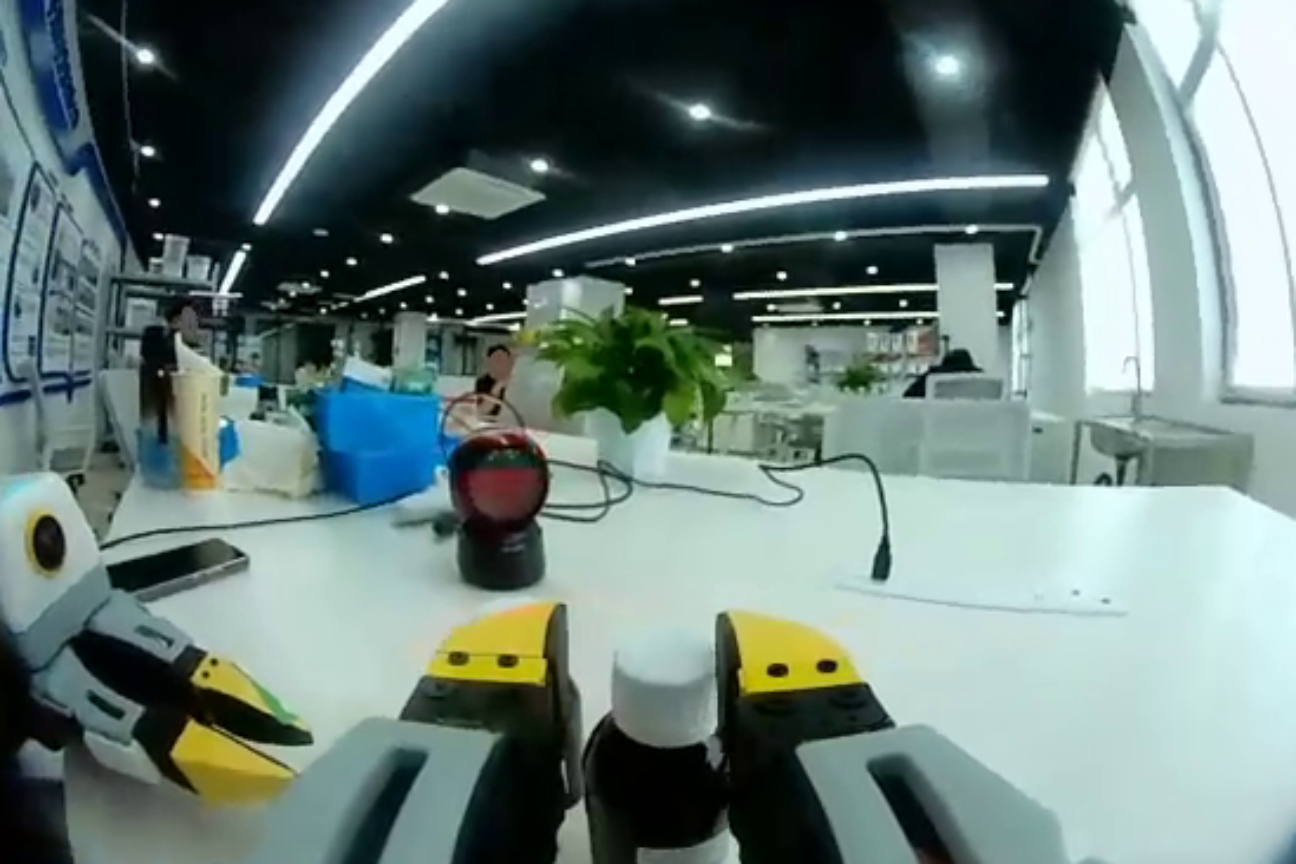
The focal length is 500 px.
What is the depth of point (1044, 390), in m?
4.031
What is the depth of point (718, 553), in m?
0.509
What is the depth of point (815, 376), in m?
4.900
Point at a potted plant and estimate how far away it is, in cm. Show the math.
Location: (638, 374)
Edges: (570, 317), (681, 424)
Size in pixels = √((681 - 570)² + (424 - 317)²) = 154 px
Real size ≈ 26.5 cm
Depth = focal length × real size / size in pixels = 500 × 26.5 / 154 = 86.0 cm
